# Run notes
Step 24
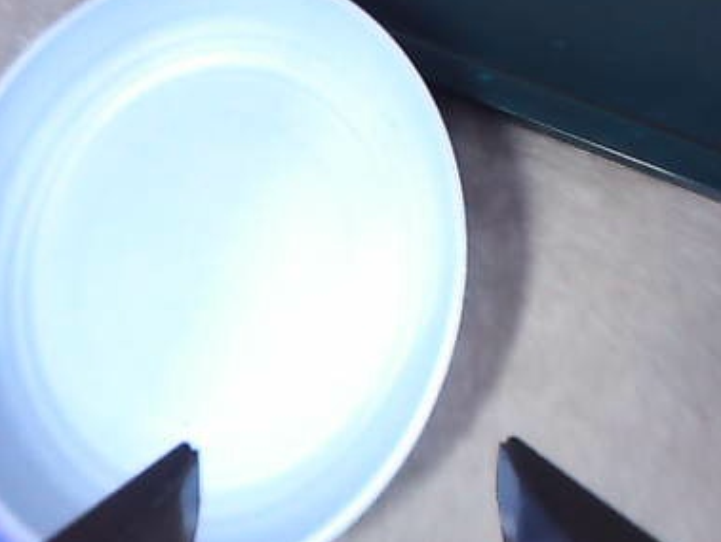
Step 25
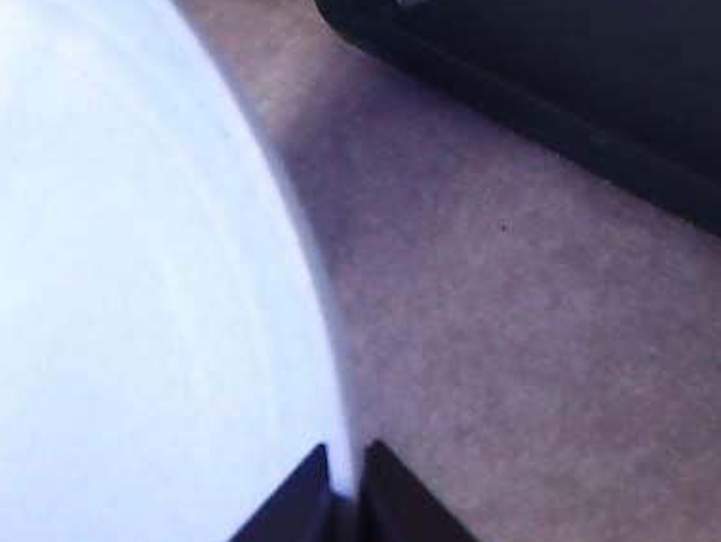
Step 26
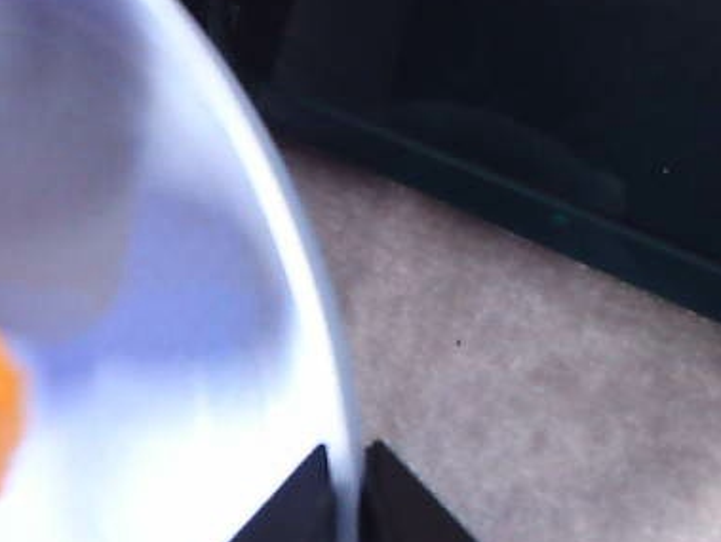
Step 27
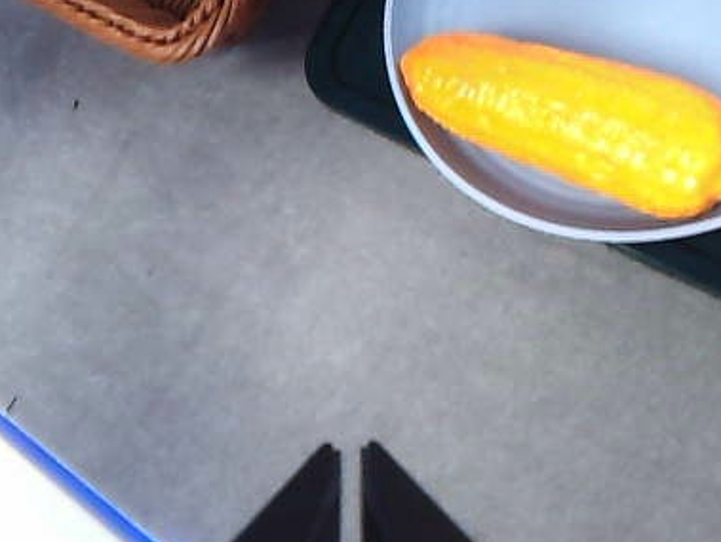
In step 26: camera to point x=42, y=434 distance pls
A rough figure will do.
Approximately 16 centimetres
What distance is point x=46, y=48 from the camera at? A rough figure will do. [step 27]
Approximately 47 centimetres
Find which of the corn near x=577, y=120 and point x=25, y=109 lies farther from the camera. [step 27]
Point x=25, y=109
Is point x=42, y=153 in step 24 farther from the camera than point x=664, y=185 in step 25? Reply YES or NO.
YES
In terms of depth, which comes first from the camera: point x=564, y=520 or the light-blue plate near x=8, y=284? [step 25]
The light-blue plate near x=8, y=284
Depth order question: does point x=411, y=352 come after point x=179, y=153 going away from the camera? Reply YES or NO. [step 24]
NO
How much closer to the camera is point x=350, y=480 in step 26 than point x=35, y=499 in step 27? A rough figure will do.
30 centimetres
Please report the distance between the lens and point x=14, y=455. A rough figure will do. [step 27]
Approximately 42 centimetres
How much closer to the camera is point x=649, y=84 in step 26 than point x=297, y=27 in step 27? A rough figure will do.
23 centimetres
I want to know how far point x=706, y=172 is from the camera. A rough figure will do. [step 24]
Approximately 23 centimetres
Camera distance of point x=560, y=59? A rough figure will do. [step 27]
Approximately 32 centimetres
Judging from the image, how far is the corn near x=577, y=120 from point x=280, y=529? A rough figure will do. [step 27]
Approximately 25 centimetres
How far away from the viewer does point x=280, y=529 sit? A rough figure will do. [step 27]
Approximately 9 centimetres
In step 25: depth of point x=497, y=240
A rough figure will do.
Approximately 28 centimetres
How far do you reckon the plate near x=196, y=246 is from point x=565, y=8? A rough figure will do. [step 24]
Approximately 14 centimetres
